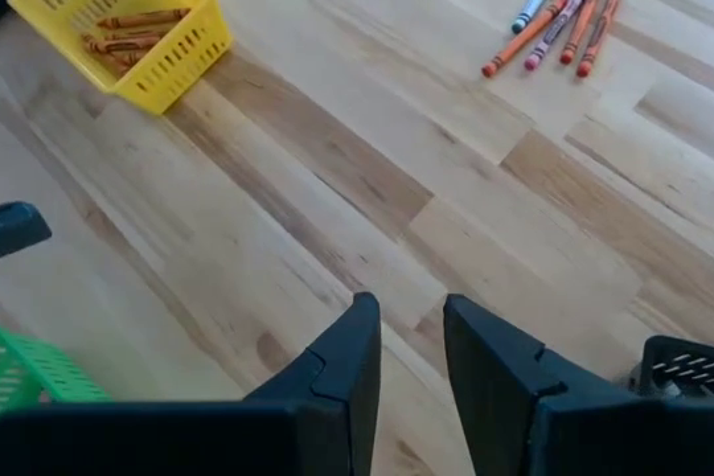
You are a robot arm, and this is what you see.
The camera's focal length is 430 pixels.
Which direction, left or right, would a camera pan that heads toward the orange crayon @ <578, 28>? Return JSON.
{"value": "right"}
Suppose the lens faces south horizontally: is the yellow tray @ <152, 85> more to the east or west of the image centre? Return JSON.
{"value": "east"}
